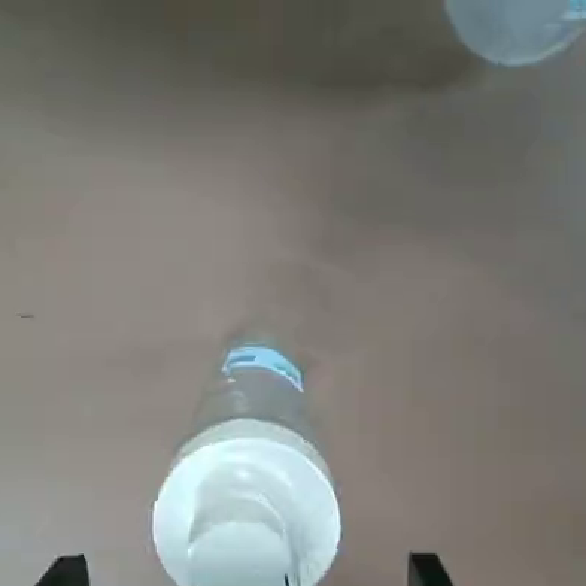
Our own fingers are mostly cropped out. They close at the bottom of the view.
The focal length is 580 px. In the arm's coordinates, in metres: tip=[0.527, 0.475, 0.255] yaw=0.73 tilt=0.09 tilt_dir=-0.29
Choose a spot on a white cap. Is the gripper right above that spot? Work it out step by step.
White cap: pixel (245, 507)
Going straight down, the gripper lands at: (253, 562)
Gap right in the image ~ -0.002 m
Gap up in the image ~ 0.018 m
Image right, in the arm's axes = (cos(yaw), sin(yaw)) = (cos(0.73), sin(0.73)) = (0.745, 0.667)
Image up, in the arm's axes = (-sin(yaw), cos(yaw)) = (-0.667, 0.745)
Move = gap right * image right + gap up * image up = -0.002 * (0.745, 0.667) + 0.018 * (-0.667, 0.745) = (-0.013, 0.012) m
New position = tip + move = (0.527, 0.475) + (-0.013, 0.012) = (0.514, 0.487) m
Length of the move = sqrt((-0.013)**2 + 0.012**2) = 0.018 m
Lined up (within 0.02 m)? 0.018 < 0.02, so yes
